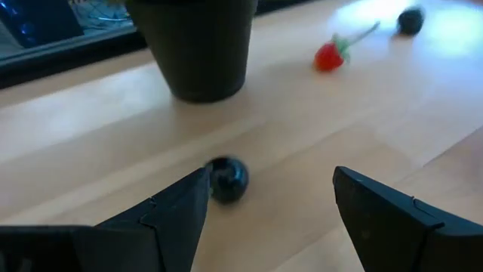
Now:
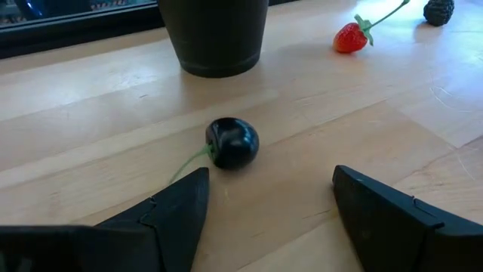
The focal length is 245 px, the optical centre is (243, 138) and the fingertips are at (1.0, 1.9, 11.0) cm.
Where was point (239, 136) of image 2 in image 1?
[231, 174]
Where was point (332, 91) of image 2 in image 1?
[313, 113]
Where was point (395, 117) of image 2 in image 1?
[368, 138]
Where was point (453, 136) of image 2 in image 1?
[420, 155]
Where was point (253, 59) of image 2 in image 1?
[239, 83]
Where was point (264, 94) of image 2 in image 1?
[252, 119]
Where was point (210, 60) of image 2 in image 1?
[199, 88]
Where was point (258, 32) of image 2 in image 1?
[242, 59]
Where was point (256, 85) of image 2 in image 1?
[244, 110]
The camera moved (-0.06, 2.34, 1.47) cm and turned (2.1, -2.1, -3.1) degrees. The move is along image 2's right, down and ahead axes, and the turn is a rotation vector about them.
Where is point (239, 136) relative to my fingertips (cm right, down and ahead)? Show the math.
Match in image 1: (231, 174)
Lens distortion: small
With the camera's turn undone = (231, 174) rotated by (-2.1, 2.1, 3.1) degrees = (238, 183)
Shift in y = 183 - 136 = 47 px
Pixels from centre = 183 - 138 = 45 px
Depth = (focal length * move down - pixels from centre * move ahead) / shift = (245 * 2.34 - 45 * 1.47) / 47 = (573.3 - 66.15) / 47 = 507.15 / 47 = 10.8 cm
Right of the camera = (x - centre x) * depth / focal length = (239 - 243) * 10.8 / 245 = -0.2 cm
Down from the camera = (y - centre y) * depth / focal length = (136 - 138) * 10.8 / 245 = -0.1 cm
From the fingertips = (right, down, depth) - fingertips = (-0.2, -0.1, 10.8) - (1.0, 1.9, 11.0) = (-1.2, -2.0, -0.2) cm
Between the fingers? no
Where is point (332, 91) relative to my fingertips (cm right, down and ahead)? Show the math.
Match in image 1: (313, 113)
Lens distortion: small
With the camera's turn undone = (313, 113) rotated by (-2.1, 2.1, 3.1) degrees = (324, 126)
Shift in y = 126 - 91 = 35 px
Pixels from centre = 126 - 138 = -12 px
Depth = (focal length * move down - pixels from centre * move ahead) / shift = (245 * 2.34 - (-12) * 1.47) / 35 = (573.3 - (-17.64)) / 35 = 590.94 / 35 = 16.9 cm
Right of the camera = (x - centre x) * depth / focal length = (332 - 243) * 16.9 / 245 = 6.1 cm
Down from the camera = (y - centre y) * depth / focal length = (91 - 138) * 16.9 / 245 = -3.2 cm
From the fingertips = (right, down, depth) - fingertips = (6.1, -3.2, 16.9) - (1.0, 1.9, 11.0) = (5.1, -5.1, 5.9) cm
Between the fingers? no
